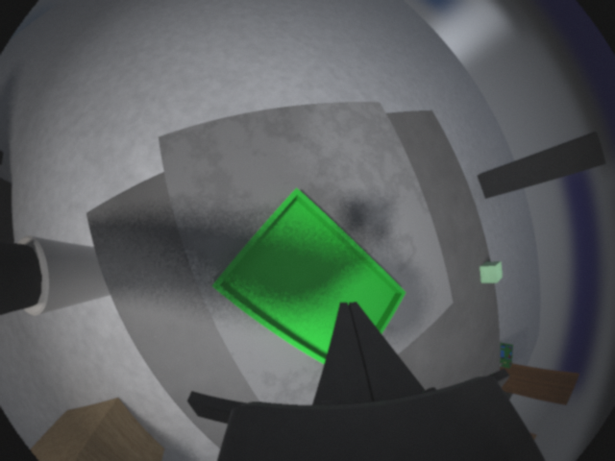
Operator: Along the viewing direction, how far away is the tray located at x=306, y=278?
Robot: About 21.9 centimeters
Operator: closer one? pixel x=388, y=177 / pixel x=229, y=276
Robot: Pixel x=229, y=276
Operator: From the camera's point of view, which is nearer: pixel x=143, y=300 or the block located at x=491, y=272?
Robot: Pixel x=143, y=300
